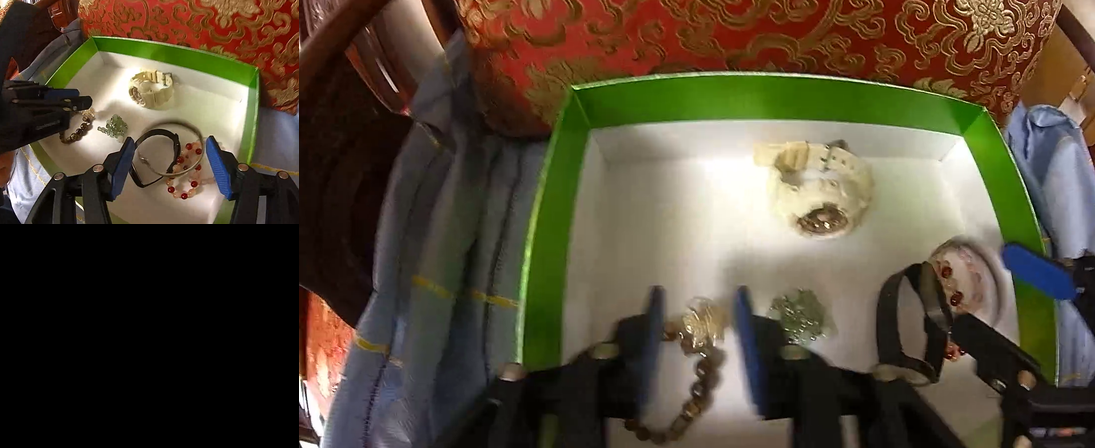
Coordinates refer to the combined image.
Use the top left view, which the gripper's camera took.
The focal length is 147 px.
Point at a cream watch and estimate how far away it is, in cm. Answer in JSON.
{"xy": [149, 92], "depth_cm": 18.2}
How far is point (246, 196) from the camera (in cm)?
5.1
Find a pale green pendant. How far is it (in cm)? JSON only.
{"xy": [114, 126], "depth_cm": 18.7}
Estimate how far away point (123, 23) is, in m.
0.18
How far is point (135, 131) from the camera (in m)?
0.19
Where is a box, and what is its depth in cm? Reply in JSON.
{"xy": [173, 54], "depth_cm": 18.7}
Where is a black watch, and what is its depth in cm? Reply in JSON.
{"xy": [159, 132], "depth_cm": 16.8}
